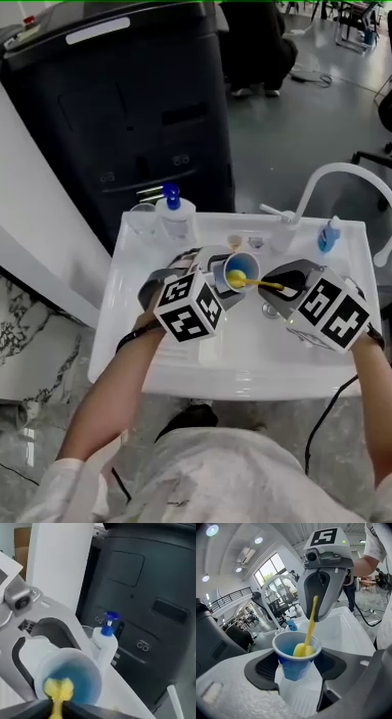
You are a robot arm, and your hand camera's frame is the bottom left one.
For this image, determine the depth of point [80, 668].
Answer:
Close to 0.16 meters.
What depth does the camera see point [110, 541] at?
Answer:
I'd say 0.60 meters.
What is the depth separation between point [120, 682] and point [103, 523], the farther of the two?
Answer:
Point [103, 523] sits 0.19 meters further back.
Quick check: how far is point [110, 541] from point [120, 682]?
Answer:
About 0.56 meters, straight-line.
